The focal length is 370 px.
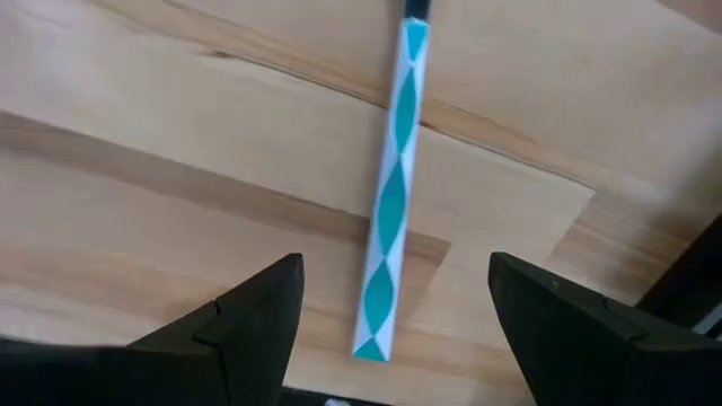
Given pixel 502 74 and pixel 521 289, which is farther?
pixel 502 74

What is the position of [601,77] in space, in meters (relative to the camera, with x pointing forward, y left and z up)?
(0.117, -0.076, 0.041)

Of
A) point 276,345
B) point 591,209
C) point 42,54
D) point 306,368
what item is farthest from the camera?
point 306,368

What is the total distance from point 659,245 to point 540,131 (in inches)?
3.27

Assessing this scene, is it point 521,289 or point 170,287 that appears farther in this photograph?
point 170,287

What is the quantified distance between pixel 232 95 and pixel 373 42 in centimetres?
4.6

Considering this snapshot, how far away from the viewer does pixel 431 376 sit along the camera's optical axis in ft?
0.622

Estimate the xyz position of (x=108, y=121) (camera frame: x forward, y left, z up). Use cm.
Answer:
(11.3, 8.1, 2.5)

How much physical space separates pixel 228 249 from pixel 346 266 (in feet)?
0.153

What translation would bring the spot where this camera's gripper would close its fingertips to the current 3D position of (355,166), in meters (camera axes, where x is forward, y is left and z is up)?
(0.018, 0.015, 0.031)

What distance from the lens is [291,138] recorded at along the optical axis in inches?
4.72

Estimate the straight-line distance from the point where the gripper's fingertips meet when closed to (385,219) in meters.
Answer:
0.023

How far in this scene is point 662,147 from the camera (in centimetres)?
13.1

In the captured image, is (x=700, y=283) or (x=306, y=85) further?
(x=700, y=283)

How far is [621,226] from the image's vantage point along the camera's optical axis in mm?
148

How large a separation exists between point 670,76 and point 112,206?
195mm

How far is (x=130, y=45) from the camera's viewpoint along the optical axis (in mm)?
103

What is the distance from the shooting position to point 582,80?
11.8 centimetres

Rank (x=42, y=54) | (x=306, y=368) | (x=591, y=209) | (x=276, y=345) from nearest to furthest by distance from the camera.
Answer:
1. (x=276, y=345)
2. (x=42, y=54)
3. (x=591, y=209)
4. (x=306, y=368)

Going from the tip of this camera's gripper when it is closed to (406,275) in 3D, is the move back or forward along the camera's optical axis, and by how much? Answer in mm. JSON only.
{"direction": "forward", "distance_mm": 44}

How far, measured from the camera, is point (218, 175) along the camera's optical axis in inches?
4.89

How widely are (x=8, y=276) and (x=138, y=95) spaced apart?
0.097 meters

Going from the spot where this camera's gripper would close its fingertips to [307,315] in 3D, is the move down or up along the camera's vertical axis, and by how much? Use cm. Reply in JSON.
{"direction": "down", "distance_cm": 3.1}

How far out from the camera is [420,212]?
13.8 cm

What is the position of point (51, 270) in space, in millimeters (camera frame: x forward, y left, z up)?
(139, 122, -26)

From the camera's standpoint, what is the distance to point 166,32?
0.102 m
